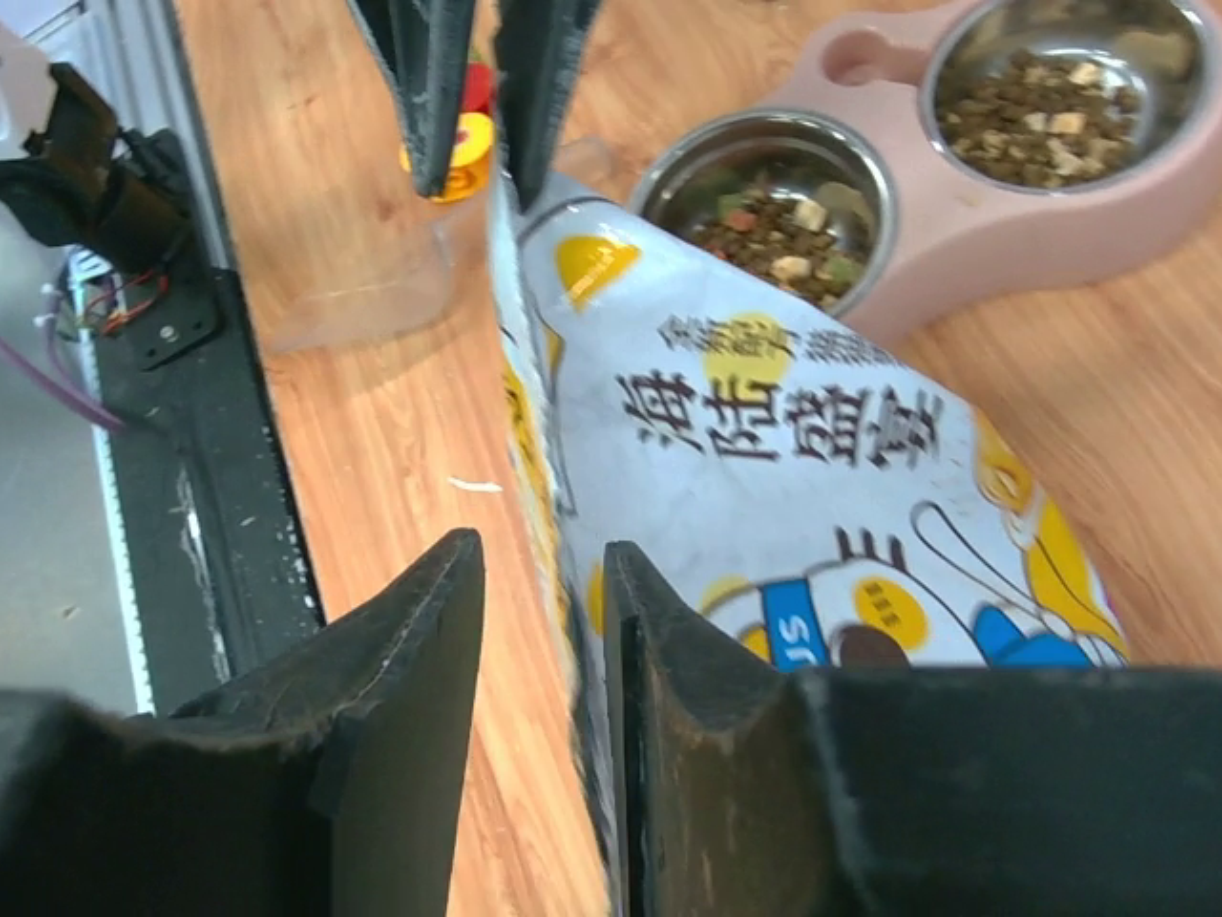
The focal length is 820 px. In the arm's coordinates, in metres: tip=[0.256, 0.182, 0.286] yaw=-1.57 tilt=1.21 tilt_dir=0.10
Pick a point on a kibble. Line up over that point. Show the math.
Kibble: pixel (1037, 125)
Going straight down, the gripper lands at: (714, 664)
Gap right in the image ~ 0.177 m
Gap up in the image ~ 0.248 m
Image right, in the arm's axes = (cos(yaw), sin(yaw)) = (cos(-1.57), sin(-1.57)) = (0.001, -1.000)
Image up, in the arm's axes = (-sin(yaw), cos(yaw)) = (1.000, 0.001)
Move = gap right * image right + gap up * image up = 0.177 * (0.001, -1.000) + 0.248 * (1.000, 0.001) = (0.248, -0.177) m
Goal = tip + move = (0.256, 0.182) + (0.248, -0.177) = (0.504, 0.005) m
Length of the move = sqrt(0.248**2 + (-0.177)**2) = 0.305 m
Lined up already (within 0.02 m)? 0.305 >= 0.02, so no
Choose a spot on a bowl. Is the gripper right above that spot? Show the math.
Bowl: pixel (1150, 48)
Going straight down, the gripper lands at: (714, 664)
Gap right in the image ~ 0.228 m
Gap up in the image ~ 0.274 m
Image right, in the arm's axes = (cos(yaw), sin(yaw)) = (cos(-1.57), sin(-1.57)) = (0.001, -1.000)
Image up, in the arm's axes = (-sin(yaw), cos(yaw)) = (1.000, 0.001)
Move = gap right * image right + gap up * image up = 0.228 * (0.001, -1.000) + 0.274 * (1.000, 0.001) = (0.274, -0.228) m
Goal = tip + move = (0.256, 0.182) + (0.274, -0.228) = (0.530, -0.046) m
Length of the move = sqrt(0.274**2 + (-0.228)**2) = 0.356 m
Lined up (within 0.02 m)? 0.356 >= 0.02, so no
